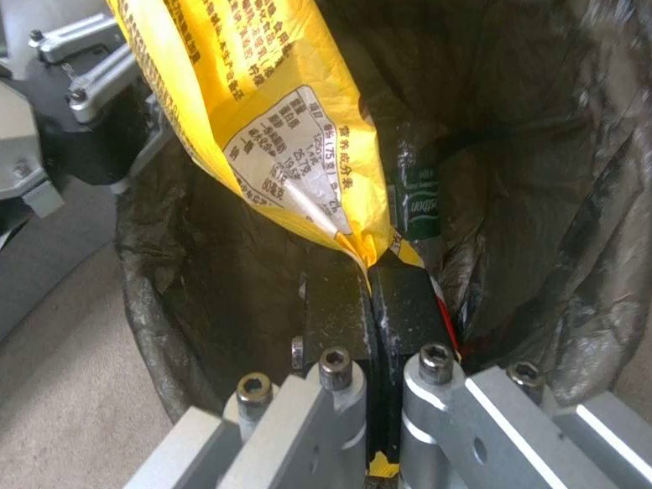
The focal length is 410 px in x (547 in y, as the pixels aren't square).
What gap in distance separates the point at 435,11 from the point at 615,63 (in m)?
0.13

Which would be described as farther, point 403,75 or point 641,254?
point 403,75

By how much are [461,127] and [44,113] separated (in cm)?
31.8

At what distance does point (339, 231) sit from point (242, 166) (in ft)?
0.12

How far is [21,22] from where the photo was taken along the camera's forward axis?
468 millimetres

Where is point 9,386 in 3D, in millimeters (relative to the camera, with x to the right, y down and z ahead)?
(-447, 150, 569)

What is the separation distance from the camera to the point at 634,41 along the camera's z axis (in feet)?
0.58

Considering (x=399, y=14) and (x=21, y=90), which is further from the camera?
(x=399, y=14)

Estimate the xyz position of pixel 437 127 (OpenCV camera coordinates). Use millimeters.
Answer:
(109, -85, 401)

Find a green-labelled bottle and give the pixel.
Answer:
(414,195)

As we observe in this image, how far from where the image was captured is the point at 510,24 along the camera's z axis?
247 mm

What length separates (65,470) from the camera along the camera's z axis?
1.811ft

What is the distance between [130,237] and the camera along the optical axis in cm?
23.8

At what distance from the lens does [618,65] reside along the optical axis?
186 millimetres

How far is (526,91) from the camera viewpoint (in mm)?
267

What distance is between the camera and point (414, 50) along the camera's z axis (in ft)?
1.08

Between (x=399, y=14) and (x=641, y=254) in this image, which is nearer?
(x=641, y=254)

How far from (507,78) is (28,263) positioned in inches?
22.26
